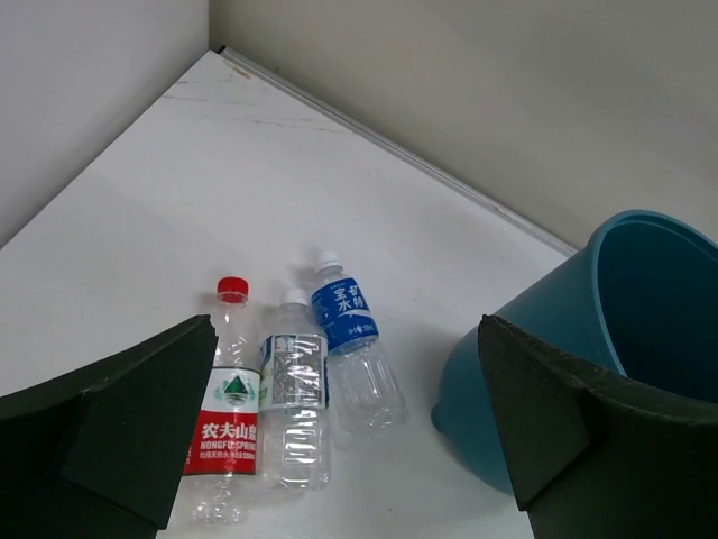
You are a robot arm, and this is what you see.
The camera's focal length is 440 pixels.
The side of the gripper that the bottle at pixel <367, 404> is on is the right.
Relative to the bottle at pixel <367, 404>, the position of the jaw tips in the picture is higher.
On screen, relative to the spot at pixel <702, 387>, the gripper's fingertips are higher.
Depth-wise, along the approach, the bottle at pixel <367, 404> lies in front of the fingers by 10.6 centimetres.
